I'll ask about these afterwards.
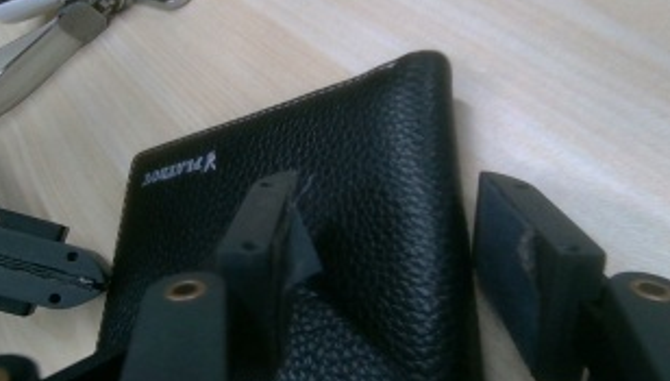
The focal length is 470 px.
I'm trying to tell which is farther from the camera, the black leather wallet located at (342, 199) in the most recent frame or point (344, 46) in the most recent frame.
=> point (344, 46) in the most recent frame
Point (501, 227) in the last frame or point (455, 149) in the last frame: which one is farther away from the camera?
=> point (455, 149) in the last frame
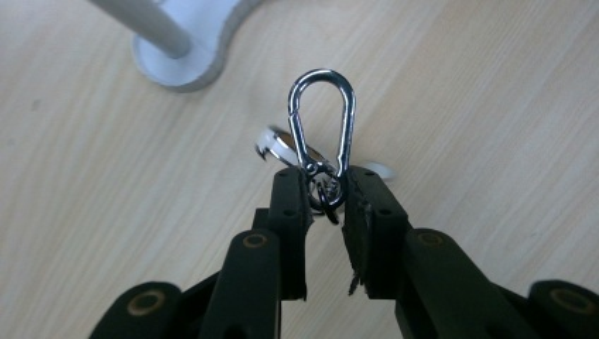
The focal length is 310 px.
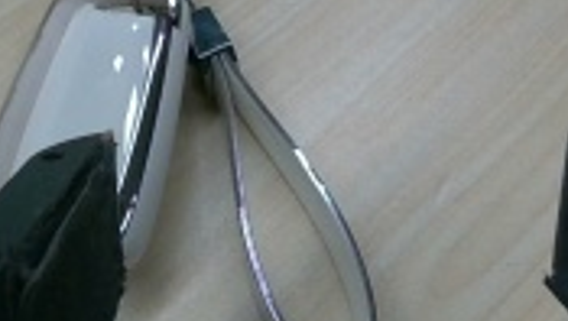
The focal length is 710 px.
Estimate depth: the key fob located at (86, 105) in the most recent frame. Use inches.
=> 5.7
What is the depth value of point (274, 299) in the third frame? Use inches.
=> 5.4
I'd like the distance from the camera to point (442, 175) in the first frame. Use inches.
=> 4.5
